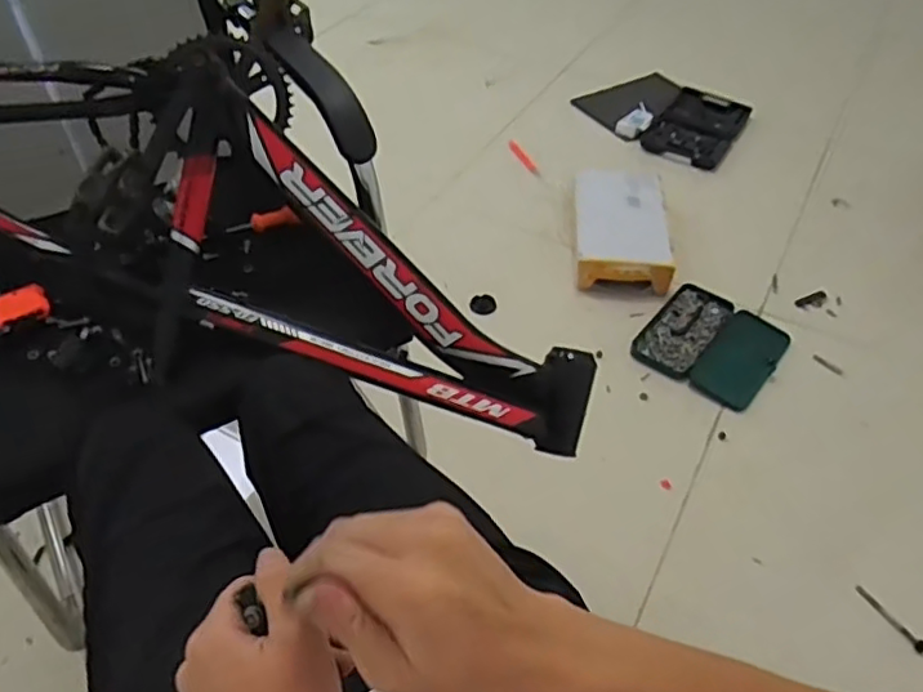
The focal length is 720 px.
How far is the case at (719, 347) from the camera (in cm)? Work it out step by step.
Edge pixels: (654, 315), (771, 376)
Actual span parallel to the image plane ≈ 26.0 cm
Span in pixels = √((771 - 654)² + (376 - 315)²) = 132 px
Distance from the camera = focal length × actual span / span in pixels = 720 × 26.0 / 132 = 141.8 cm
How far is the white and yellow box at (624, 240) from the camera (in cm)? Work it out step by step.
Edge pixels: (624, 171), (624, 282)
Actual span parallel to the image plane ≈ 24.2 cm
Span in pixels = 282 - 171 = 111 px
Distance from the camera = focal length × actual span / span in pixels = 720 × 24.2 / 111 = 157.0 cm
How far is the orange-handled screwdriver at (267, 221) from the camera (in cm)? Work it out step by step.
Edge pixels: (225, 232), (298, 216)
Actual span parallel to the image plane ≈ 9.4 cm
Span in pixels = √((298 - 225)² + (232 - 216)²) = 75 px
Distance from the camera = focal length × actual span / span in pixels = 720 × 9.4 / 75 = 90.2 cm
